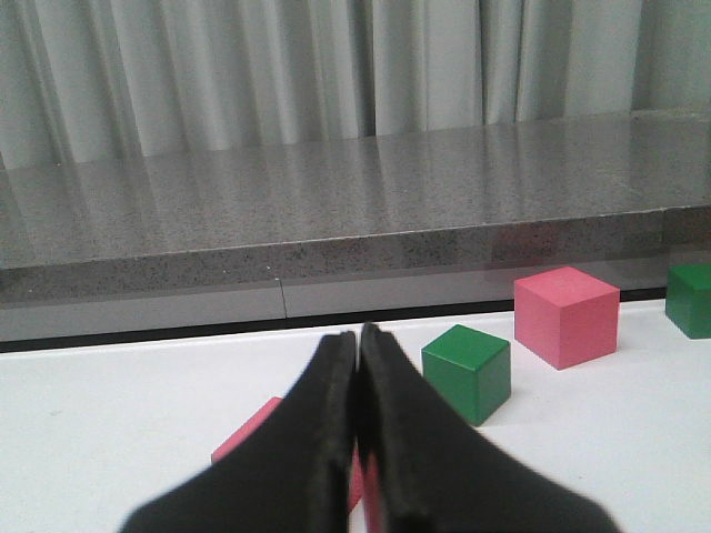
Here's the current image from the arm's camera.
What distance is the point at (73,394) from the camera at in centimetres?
49.5 cm.
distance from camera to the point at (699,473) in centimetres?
34.1 cm.
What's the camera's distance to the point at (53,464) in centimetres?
41.0 cm.
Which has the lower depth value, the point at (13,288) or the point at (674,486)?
The point at (674,486).
